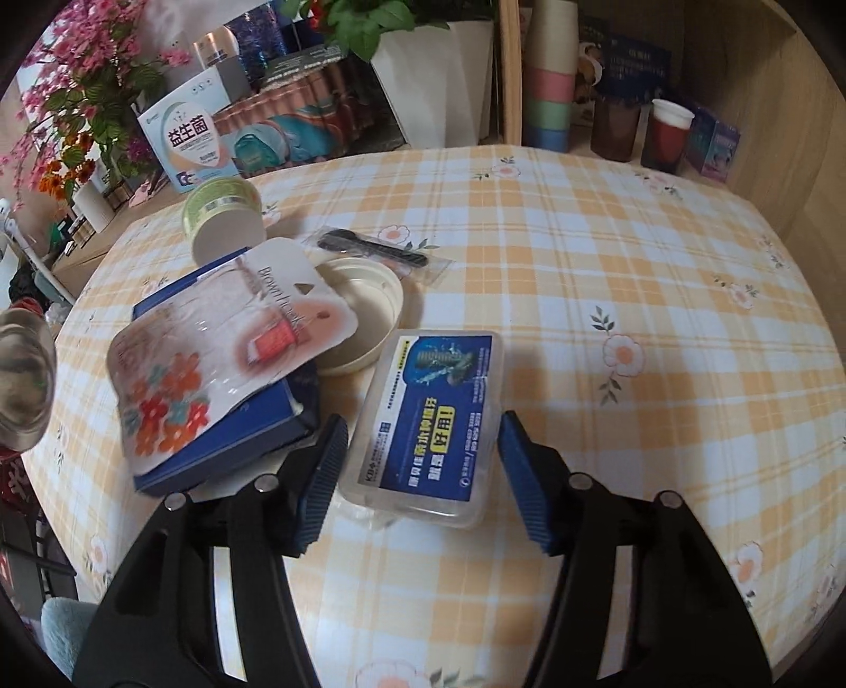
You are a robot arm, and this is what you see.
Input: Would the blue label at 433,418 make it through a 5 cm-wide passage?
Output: yes
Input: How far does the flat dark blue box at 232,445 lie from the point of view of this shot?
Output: The camera sees the flat dark blue box at 232,445 at a depth of 12.9 cm.
